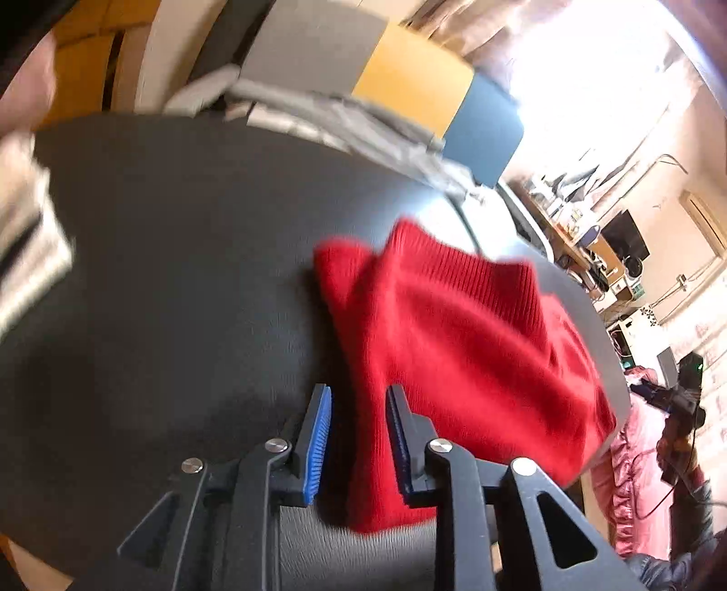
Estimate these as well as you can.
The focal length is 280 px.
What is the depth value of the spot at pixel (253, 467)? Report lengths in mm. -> 67
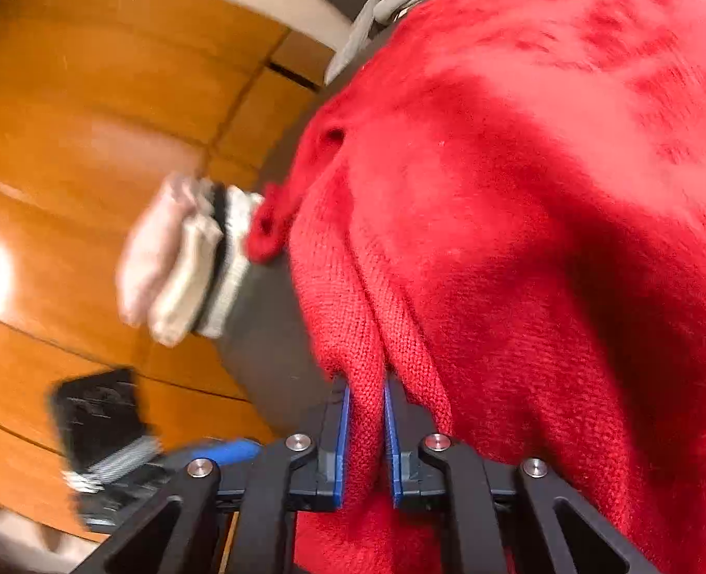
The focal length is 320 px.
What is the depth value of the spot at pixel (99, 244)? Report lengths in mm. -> 808
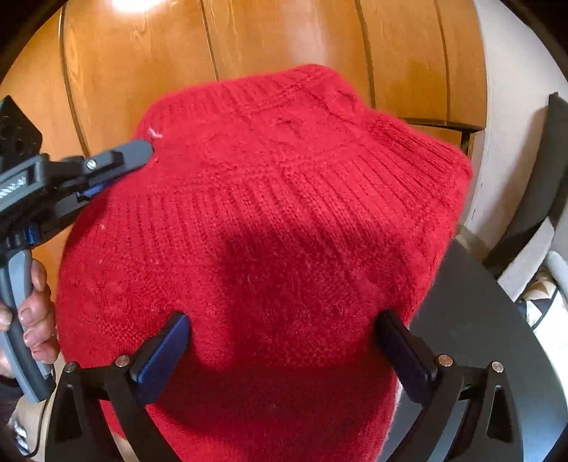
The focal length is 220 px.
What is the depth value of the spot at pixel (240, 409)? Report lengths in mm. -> 81
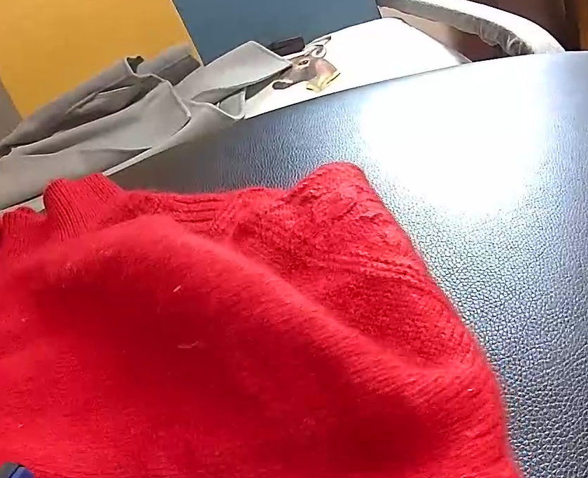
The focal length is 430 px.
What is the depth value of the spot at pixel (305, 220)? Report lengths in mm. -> 168
